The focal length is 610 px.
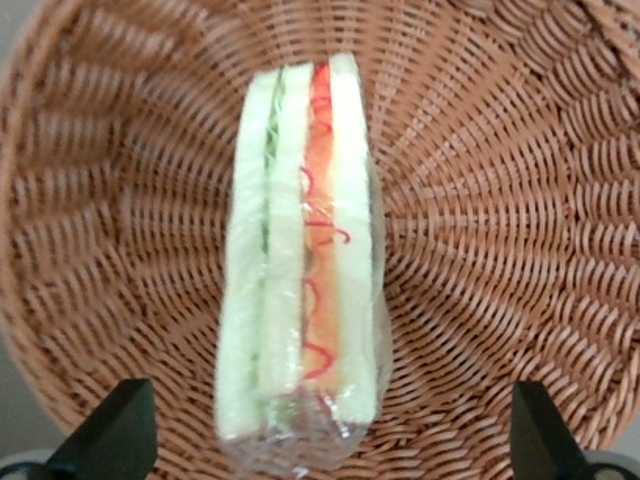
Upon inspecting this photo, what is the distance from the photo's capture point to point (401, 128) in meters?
0.274

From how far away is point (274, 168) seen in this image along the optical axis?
0.706ft

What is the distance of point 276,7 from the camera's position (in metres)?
0.268

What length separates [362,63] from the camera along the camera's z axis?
270 mm

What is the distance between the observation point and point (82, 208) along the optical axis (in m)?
0.288

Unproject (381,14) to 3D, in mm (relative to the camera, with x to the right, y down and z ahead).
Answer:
(27, -101, 265)

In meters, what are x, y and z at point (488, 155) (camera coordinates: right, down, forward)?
(0.078, -0.039, 0.271)

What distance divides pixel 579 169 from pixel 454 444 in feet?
0.473

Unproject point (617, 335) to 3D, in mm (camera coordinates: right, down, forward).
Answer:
(130, 42, 256)

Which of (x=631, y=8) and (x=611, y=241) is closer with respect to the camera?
(x=631, y=8)

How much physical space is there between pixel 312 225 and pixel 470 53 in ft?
0.402

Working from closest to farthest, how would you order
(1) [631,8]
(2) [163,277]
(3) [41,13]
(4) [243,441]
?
1. (4) [243,441]
2. (1) [631,8]
3. (3) [41,13]
4. (2) [163,277]

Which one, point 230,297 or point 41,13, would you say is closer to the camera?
point 230,297

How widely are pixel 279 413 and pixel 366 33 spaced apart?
0.169 m

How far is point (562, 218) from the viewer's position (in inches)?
10.92

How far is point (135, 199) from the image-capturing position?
0.297 metres

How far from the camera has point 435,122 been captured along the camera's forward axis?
0.273 metres

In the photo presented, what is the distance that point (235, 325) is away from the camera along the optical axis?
0.195 metres

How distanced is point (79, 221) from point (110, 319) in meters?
0.048

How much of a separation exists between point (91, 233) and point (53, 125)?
54 mm

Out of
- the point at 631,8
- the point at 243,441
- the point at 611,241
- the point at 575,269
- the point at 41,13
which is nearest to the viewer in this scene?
the point at 243,441

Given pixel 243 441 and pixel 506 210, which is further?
pixel 506 210

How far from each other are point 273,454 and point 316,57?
168 mm
